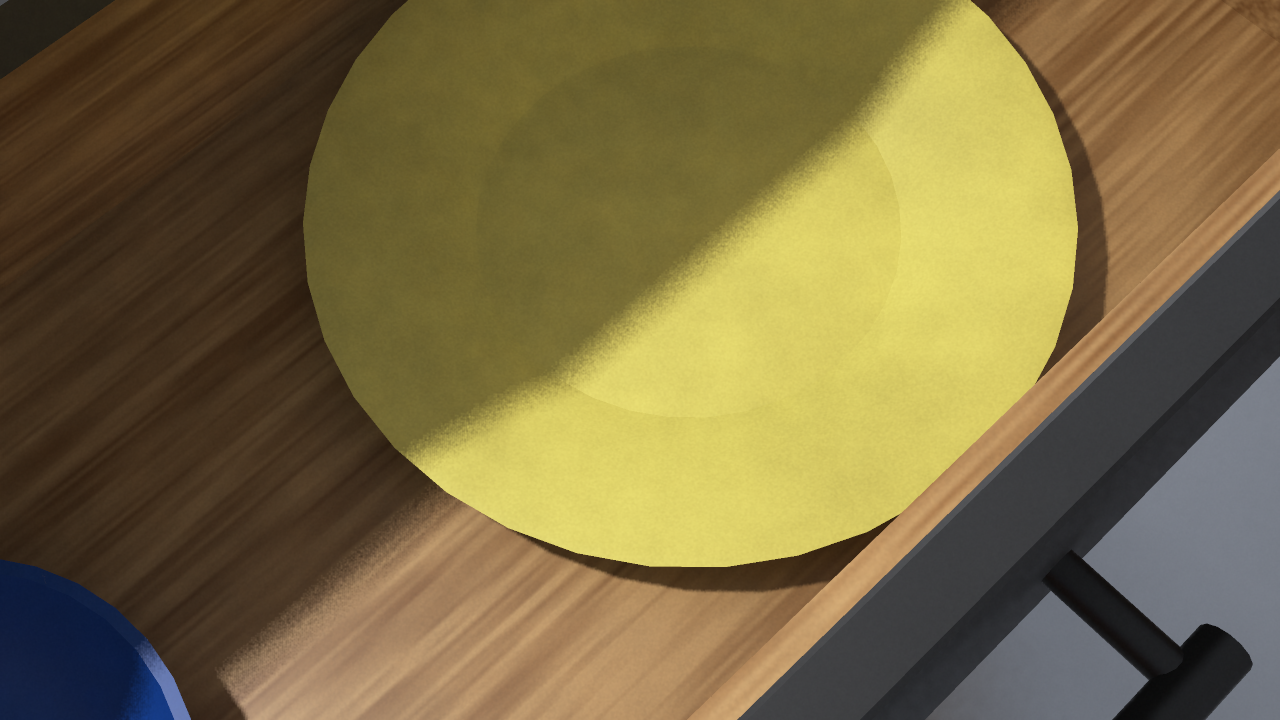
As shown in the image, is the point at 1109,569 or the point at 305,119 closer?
the point at 305,119

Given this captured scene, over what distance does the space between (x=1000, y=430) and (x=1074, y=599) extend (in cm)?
4.8

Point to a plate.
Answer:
(689, 260)

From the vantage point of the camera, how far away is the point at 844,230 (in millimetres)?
382

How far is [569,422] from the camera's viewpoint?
357 mm

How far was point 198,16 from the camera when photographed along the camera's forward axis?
366 mm

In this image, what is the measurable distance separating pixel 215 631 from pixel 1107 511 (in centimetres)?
19.3

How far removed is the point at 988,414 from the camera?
13.72 inches

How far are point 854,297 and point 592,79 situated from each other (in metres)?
0.09

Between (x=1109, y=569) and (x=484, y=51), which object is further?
(x=1109, y=569)

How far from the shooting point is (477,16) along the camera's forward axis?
399mm

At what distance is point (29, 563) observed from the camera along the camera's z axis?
0.35 m

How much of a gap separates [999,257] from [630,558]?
0.12m

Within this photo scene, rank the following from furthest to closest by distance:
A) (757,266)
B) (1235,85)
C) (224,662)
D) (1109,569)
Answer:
(1109,569)
(1235,85)
(757,266)
(224,662)

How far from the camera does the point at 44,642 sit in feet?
1.10

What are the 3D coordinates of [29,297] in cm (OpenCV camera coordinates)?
(-15.0, -1.5, 38.2)

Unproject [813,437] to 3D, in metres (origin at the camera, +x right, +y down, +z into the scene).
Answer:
(0.039, 0.018, 0.353)

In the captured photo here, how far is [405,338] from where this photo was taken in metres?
0.36
